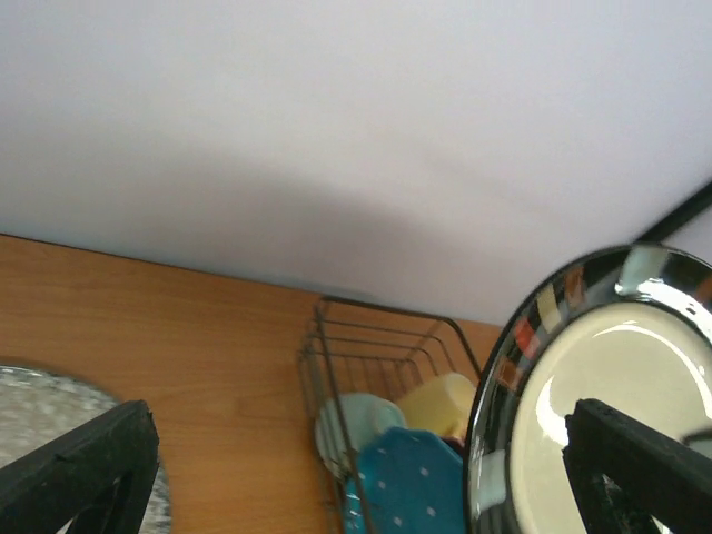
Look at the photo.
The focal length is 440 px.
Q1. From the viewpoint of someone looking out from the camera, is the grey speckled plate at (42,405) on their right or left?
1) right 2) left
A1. 2

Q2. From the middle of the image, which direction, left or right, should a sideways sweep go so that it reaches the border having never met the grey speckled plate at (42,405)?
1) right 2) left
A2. 1

